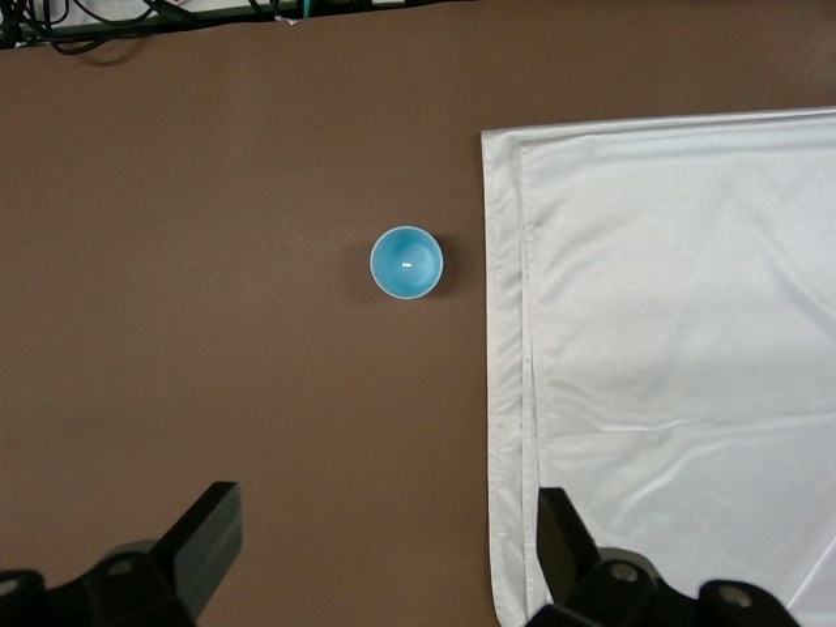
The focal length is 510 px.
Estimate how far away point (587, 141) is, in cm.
58.5
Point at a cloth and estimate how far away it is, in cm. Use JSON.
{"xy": [660, 248], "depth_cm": 59.1}
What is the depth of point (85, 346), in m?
0.65
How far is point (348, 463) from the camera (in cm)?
63.7
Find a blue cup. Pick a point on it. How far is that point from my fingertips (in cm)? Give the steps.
Where the fingertips would meet: at (390, 510), depth ~ 16.4 cm
Blue cup: at (408, 260), depth ~ 61.2 cm
Ahead = object depth - fingertip depth = 61.2 - 16.4 = 44.8 cm
Right of the fingertips ~ -0.6 cm
Down from the fingertips ~ -13.3 cm
Total distance = sqrt(ahead**2 + right**2 + down**2) = sqrt(44.8**2 + (-0.6)**2 + (-13.3)**2) = 46.7 cm
